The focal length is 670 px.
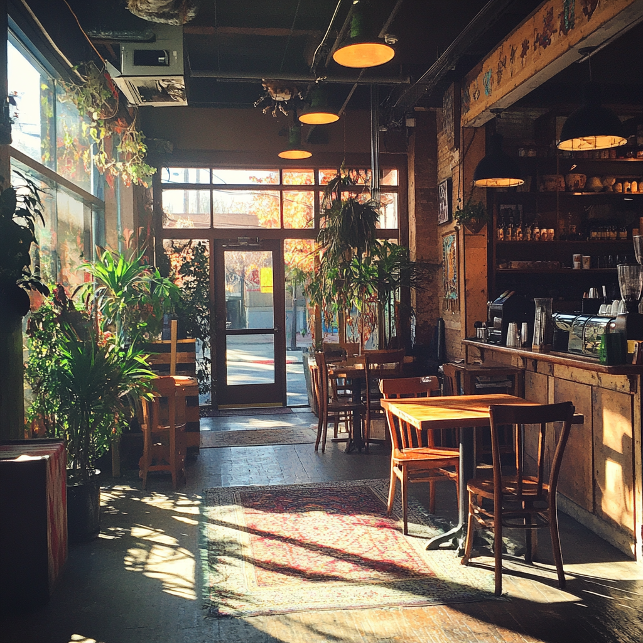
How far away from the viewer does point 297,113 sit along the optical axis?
8227mm

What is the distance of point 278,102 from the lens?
314 inches

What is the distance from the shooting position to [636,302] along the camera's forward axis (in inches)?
167

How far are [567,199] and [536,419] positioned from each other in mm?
5419

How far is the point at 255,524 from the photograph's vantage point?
14.3 feet

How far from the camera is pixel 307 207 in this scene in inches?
352

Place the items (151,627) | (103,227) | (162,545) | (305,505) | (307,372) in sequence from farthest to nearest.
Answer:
(307,372) > (103,227) > (305,505) > (162,545) > (151,627)

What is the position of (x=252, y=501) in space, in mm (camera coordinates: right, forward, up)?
(-507, 4887, -1315)

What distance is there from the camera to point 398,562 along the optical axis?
368 cm

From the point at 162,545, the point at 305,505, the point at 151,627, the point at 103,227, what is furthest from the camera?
the point at 103,227

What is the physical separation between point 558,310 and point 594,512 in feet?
12.7

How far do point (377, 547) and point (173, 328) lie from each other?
11.0 feet

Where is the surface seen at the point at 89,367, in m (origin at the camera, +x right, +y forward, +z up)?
(-1.46, 4.21, -0.29)

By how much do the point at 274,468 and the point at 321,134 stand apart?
15.5 feet

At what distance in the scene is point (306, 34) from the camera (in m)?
6.36

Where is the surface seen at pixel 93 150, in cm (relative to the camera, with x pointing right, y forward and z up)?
(-229, 671, 172)

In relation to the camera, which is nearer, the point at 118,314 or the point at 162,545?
the point at 162,545

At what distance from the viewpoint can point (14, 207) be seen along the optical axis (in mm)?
3572

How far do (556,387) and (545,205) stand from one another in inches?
148

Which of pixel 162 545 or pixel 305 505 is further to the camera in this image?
pixel 305 505

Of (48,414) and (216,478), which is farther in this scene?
(216,478)

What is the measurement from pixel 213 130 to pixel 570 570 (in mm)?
6811

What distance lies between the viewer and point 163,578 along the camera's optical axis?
3.51 meters
